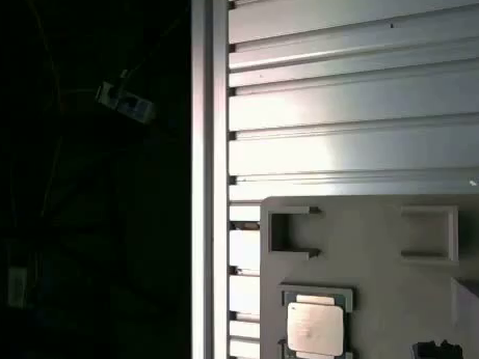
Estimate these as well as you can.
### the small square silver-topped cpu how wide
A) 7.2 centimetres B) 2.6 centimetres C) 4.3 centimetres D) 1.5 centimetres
C)

